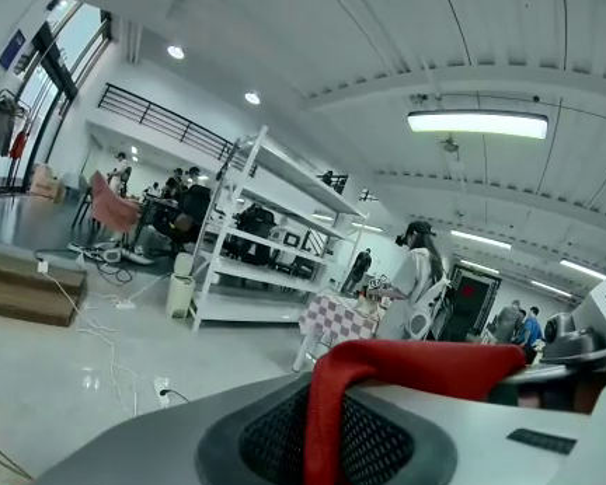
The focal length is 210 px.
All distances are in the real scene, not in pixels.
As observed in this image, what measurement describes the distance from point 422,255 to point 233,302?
2016 mm

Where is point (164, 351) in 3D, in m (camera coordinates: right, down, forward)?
(-1.049, 0.779, 1.302)

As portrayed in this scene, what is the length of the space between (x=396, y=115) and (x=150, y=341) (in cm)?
323.1

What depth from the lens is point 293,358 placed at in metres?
1.925

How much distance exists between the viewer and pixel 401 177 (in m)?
3.368

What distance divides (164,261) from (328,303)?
211.4 centimetres

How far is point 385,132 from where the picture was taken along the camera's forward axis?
100.13 inches

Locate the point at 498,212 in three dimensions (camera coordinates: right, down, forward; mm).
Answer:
(3285, -624, 2807)

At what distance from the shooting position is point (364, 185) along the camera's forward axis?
3.667 meters

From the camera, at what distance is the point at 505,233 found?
322.9 centimetres

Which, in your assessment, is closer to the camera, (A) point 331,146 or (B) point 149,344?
(B) point 149,344

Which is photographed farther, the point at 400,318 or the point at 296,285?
the point at 296,285

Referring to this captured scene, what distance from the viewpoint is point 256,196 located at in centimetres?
220.6

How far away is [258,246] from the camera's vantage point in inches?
114.11

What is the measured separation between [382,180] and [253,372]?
3.548m

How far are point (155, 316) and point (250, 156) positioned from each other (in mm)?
1704

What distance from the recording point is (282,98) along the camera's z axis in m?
2.399

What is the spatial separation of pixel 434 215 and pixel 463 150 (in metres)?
2.402

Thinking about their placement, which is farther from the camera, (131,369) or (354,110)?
(354,110)

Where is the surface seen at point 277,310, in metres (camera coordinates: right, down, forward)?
(-0.345, 0.879, 2.639)

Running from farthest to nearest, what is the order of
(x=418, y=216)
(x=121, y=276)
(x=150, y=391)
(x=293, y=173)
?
(x=418, y=216), (x=293, y=173), (x=121, y=276), (x=150, y=391)

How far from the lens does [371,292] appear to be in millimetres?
1350

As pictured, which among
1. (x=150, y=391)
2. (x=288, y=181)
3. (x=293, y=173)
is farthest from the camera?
(x=288, y=181)
